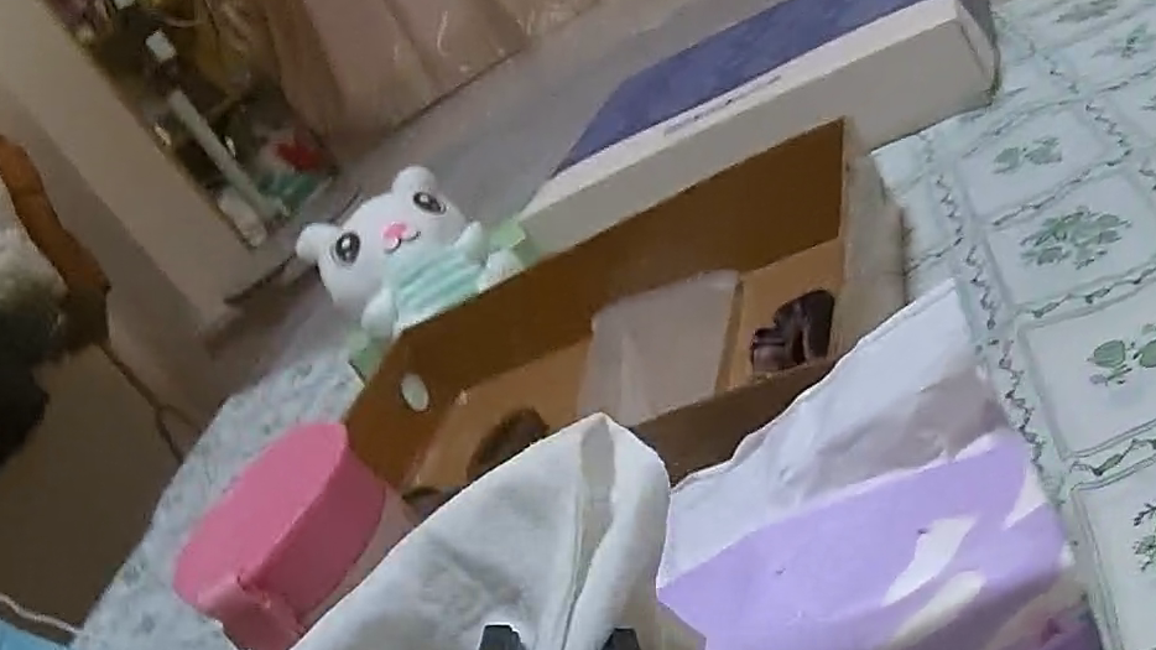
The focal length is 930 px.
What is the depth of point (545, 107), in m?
1.264
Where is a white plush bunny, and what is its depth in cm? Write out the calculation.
Position in the image: (405, 229)
Opposite edges: (330, 295), (464, 216)
Span in pixels = √((464 − 330)² + (295 − 216)²) = 156 px
Physical span ≈ 12.0 cm
Distance from the camera = focal length × physical span / span in pixels = 930 × 12.0 / 156 = 71.5 cm
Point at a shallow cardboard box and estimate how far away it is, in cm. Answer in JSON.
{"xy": [796, 218], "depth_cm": 48.9}
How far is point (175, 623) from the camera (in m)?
0.660
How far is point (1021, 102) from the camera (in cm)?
46.1
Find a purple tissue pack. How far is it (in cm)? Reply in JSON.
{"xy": [933, 587], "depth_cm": 20.4}
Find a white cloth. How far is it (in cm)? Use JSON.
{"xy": [548, 547], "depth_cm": 13.9}
